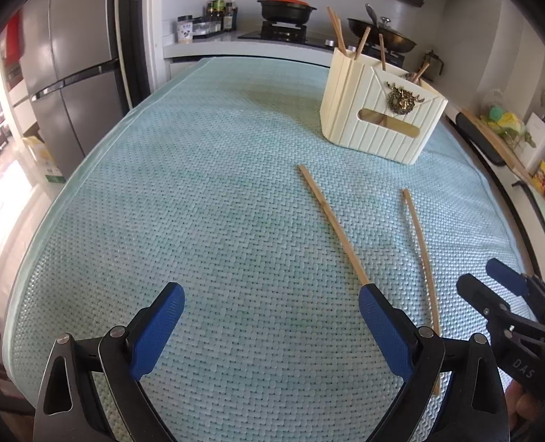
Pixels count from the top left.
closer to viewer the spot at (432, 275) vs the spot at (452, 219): the spot at (432, 275)
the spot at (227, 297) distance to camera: 5.9 in
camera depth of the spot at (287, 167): 9.6 in
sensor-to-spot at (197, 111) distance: 12.0 in
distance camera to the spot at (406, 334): 2.5 in
